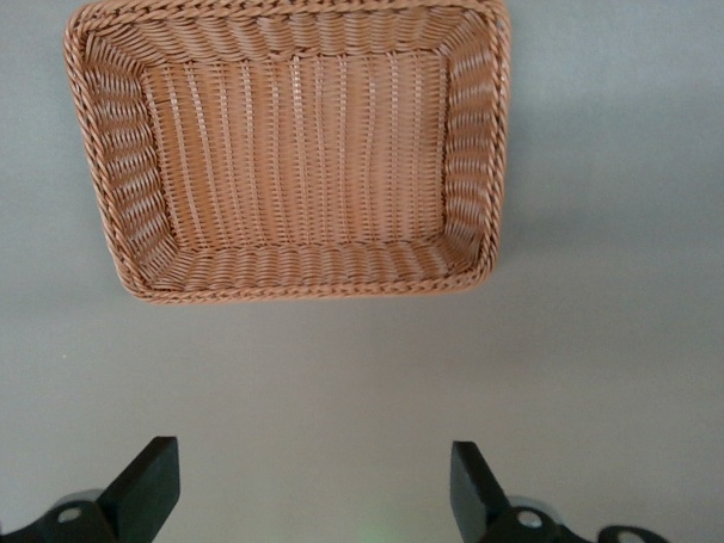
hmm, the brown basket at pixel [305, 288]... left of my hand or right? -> left
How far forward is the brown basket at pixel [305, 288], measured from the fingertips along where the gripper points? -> 26.5 centimetres
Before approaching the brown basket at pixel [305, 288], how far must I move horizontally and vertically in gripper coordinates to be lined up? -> left by 2.7 centimetres / up by 4.2 centimetres
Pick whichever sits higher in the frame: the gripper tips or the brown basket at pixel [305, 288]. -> the brown basket at pixel [305, 288]
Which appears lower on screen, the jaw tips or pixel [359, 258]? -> the jaw tips
